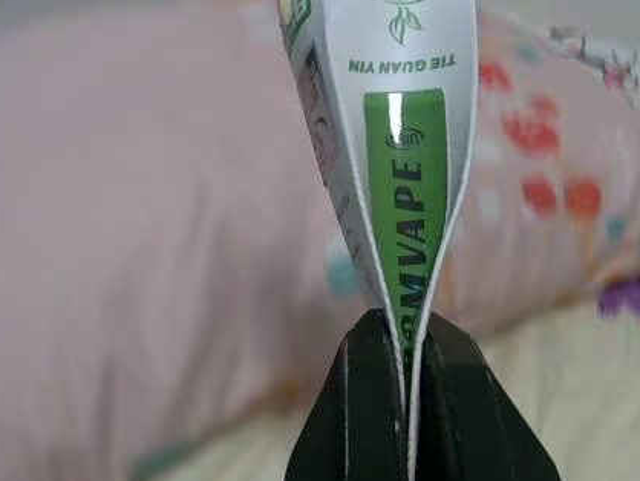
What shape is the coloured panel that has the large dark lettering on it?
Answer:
A long, narrow strip
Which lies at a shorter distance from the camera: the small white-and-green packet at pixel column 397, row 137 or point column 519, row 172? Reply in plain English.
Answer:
Closer: the small white-and-green packet at pixel column 397, row 137
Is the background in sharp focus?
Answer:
No, the background is blurry and looks soft.
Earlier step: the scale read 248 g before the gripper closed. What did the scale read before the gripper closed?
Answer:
The scale read 248 g.
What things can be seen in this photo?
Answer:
A printed package, a pair of black gripper fingers, and pink floral fabric lying on a pale cloth.
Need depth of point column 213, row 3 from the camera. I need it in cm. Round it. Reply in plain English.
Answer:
Around 45 centimetres.
